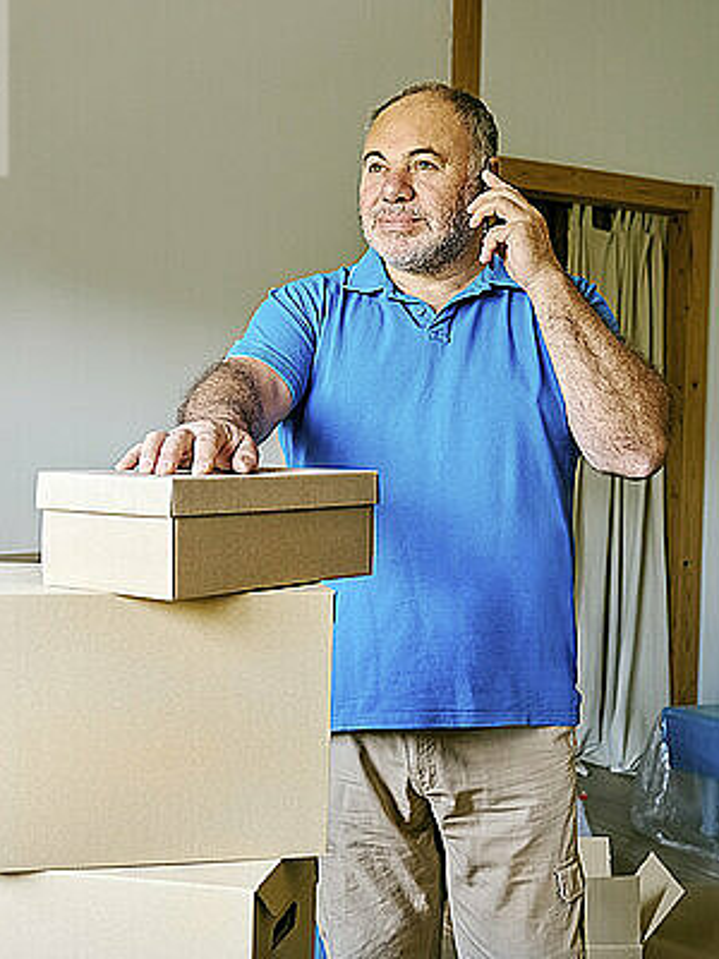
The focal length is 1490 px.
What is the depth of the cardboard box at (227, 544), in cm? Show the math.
Edge pixels: (39, 536), (375, 536)
Physical span ≈ 29.4 cm
Apparent span = 375 - 39 = 336 px
Depth = focal length · physical span / apparent span = 1490 · 29.4 / 336 = 130.4 cm
